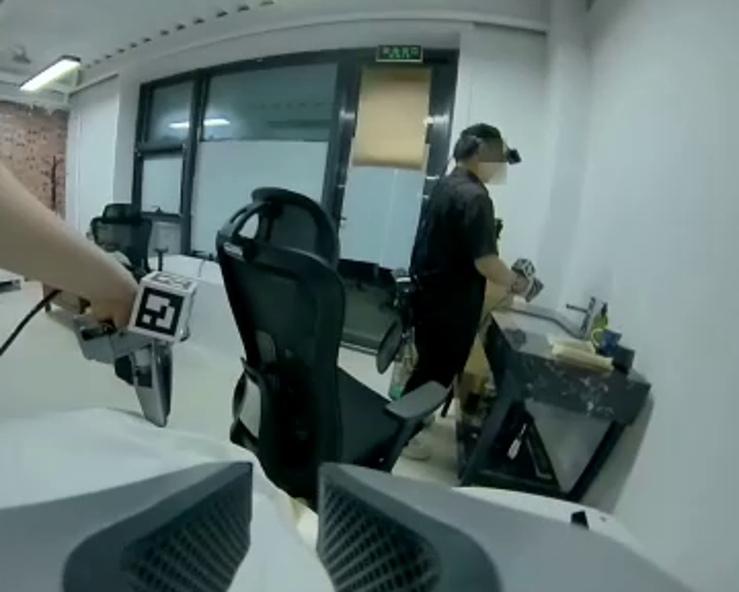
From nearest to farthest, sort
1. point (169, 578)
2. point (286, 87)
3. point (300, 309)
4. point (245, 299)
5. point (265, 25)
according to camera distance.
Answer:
point (169, 578) → point (300, 309) → point (245, 299) → point (265, 25) → point (286, 87)

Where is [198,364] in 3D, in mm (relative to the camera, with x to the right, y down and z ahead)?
(-1230, 504, 1983)

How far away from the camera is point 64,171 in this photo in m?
2.88

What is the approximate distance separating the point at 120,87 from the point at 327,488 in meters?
4.49

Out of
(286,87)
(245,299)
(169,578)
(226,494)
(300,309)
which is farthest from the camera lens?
(286,87)

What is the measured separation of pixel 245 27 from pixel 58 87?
295.9cm

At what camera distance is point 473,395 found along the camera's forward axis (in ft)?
5.71

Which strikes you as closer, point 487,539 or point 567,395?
point 487,539

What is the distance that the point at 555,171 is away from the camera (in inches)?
68.43

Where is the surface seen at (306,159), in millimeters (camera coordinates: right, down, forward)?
(-522, -1240, 2652)

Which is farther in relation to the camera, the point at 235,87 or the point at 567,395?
the point at 235,87

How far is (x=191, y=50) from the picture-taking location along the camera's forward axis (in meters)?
2.33

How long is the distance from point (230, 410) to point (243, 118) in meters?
2.75

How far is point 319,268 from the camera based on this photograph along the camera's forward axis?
19.93 inches

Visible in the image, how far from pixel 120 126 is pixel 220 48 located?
63.04 inches

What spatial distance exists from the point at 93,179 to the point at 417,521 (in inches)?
182.70

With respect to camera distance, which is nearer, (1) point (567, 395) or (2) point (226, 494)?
(2) point (226, 494)

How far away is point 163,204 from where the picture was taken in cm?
307.1

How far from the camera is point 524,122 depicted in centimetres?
193.7

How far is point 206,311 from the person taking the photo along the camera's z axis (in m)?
2.21

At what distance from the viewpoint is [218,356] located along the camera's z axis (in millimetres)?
2162

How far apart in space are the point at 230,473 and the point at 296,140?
301.3 centimetres

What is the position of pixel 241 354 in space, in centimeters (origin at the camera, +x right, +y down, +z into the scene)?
(-98.0, 45.5, 222.3)
